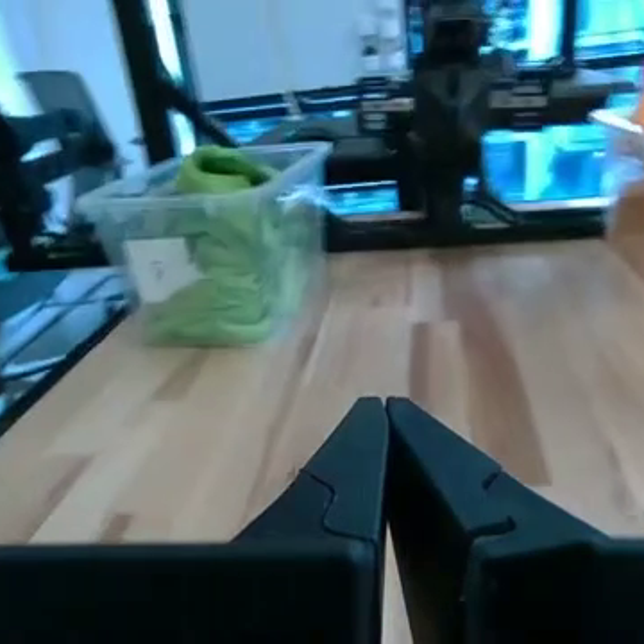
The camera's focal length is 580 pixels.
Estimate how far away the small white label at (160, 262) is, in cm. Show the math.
Physical size ≈ 5.4 cm
Edge pixels: (149, 240), (175, 291)
Size in the image = √((175 - 149)² + (291 - 240)²) = 57 px
Depth = focal length × physical size / size in the image = 580 × 5.4 / 57 = 54.9 cm
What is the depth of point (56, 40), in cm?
280.9
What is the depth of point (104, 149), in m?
0.949
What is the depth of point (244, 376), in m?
0.501
